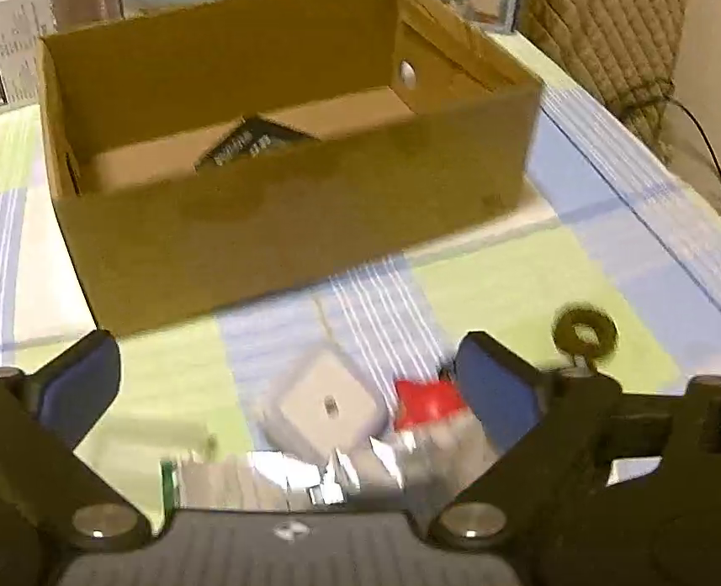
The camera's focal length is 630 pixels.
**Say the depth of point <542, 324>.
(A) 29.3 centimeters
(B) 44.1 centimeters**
(B)

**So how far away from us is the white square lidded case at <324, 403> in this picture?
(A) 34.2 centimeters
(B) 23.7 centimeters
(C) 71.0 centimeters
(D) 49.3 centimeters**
(A)

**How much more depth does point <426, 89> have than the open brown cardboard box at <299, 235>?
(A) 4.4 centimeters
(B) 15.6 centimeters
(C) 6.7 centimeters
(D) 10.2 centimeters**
(B)

